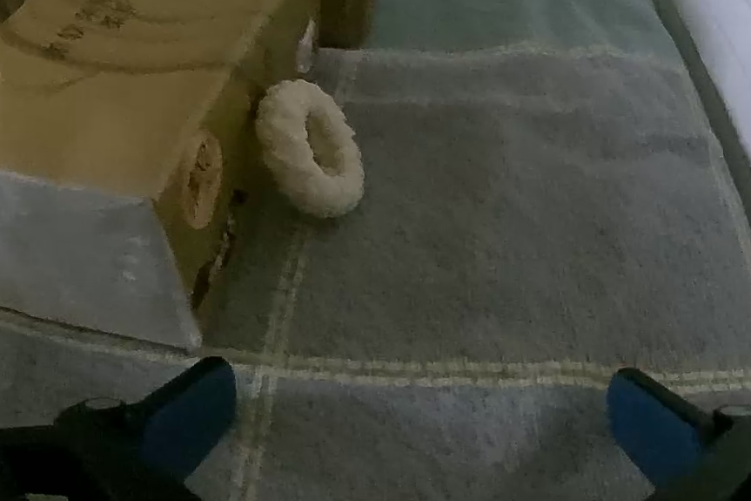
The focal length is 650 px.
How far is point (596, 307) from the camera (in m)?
0.18
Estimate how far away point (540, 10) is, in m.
0.29
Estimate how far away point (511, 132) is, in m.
0.22
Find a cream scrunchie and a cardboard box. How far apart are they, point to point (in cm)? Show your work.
Cream scrunchie: at (311, 155), depth ≈ 17.8 cm
Cardboard box: at (70, 175), depth ≈ 12.6 cm
Offset in the image plane ≈ 4.7 cm
Depth offset = 17.8 − 12.6 = 5.2 cm
Total distance = √(offset in the image plane² + depth offset²) = √(4.7² + 5.2²) = 7.0 cm
